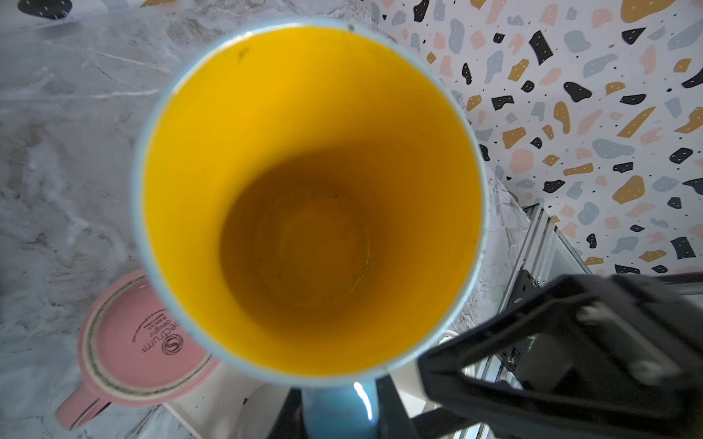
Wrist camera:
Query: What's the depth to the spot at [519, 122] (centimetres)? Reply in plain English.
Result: Seen from the camera, the spot at [519, 122] lies at a depth of 57.8 cm.
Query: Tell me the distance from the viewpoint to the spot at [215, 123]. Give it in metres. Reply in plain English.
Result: The estimated depth of the spot at [215, 123] from the camera is 0.063 m.
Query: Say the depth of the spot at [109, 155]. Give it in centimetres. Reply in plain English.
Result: Measured from the camera, the spot at [109, 155] is 28.0 cm away.
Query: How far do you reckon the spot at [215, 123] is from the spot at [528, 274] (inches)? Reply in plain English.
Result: A straight line from the spot at [215, 123] to the spot at [528, 274] would be 25.7 in long.
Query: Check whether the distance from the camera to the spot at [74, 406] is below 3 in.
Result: no
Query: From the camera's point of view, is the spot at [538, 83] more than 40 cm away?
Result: yes
